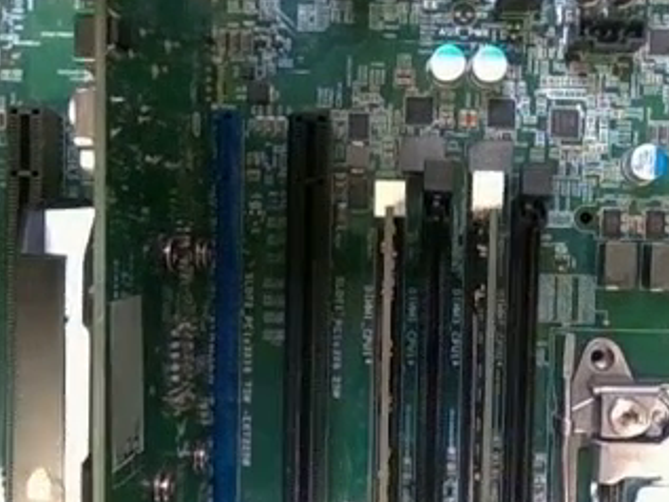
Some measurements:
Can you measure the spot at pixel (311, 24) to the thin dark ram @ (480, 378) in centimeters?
I'd say 8.9 centimetres.
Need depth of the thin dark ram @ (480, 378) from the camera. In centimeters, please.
The camera is 18.4 centimetres from the thin dark ram @ (480, 378).
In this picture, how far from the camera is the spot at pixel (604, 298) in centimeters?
18.6 centimetres.
